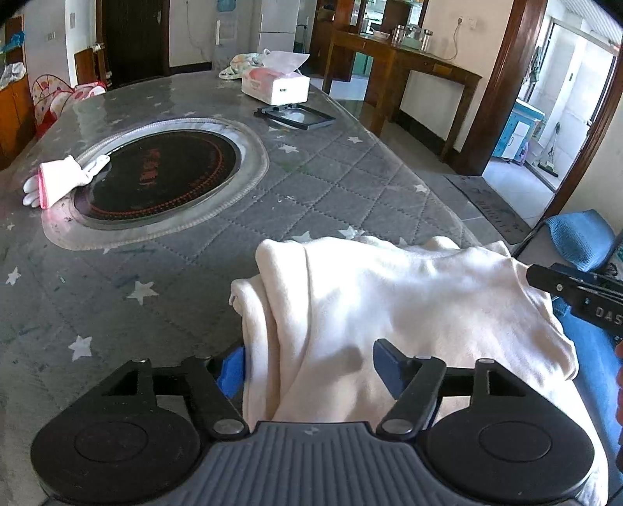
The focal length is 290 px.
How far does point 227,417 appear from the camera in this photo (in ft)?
0.21

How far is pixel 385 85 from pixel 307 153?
1.38m

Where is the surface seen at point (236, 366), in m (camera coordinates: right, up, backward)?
(-0.033, -0.039, -0.116)

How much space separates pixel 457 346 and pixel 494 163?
2844mm

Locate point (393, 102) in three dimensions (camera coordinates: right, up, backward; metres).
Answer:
(0.720, 1.547, -2.217)

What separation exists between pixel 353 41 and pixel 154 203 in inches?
72.67

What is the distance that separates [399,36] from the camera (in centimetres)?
143.0

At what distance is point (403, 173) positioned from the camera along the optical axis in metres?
0.36

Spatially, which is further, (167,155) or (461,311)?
(167,155)

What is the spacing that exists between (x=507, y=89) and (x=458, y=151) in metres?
0.65

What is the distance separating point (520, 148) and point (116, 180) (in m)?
3.29

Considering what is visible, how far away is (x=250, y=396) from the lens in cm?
14.3

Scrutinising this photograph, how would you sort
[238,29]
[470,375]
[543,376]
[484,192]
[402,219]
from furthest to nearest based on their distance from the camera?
[238,29], [484,192], [402,219], [543,376], [470,375]

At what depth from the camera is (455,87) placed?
1.61 m

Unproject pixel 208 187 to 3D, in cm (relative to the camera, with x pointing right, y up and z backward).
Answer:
(-11.5, 9.4, -29.5)

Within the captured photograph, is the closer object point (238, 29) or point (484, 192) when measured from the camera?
point (484, 192)

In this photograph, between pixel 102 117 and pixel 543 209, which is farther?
pixel 543 209

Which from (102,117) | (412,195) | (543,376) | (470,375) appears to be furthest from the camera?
(102,117)

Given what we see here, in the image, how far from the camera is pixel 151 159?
327 millimetres

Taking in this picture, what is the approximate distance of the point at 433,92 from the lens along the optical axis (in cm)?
182.1

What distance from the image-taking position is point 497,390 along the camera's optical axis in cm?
7.5

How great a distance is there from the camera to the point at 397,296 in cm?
20.0

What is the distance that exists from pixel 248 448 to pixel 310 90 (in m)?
0.70
